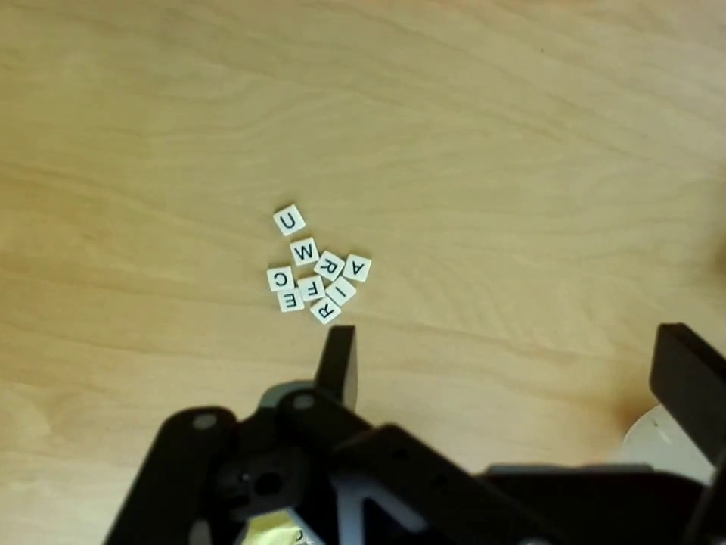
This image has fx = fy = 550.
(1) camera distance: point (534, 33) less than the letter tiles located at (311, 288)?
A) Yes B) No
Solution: A) Yes
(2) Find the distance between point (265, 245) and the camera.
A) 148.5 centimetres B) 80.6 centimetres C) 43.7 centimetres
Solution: C) 43.7 centimetres
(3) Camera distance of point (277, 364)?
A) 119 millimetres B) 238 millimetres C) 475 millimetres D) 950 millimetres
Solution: C) 475 millimetres
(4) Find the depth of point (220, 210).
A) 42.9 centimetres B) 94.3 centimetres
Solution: A) 42.9 centimetres
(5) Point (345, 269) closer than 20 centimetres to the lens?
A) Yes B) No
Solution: B) No
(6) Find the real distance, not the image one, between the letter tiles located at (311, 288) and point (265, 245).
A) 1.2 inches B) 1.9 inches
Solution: B) 1.9 inches
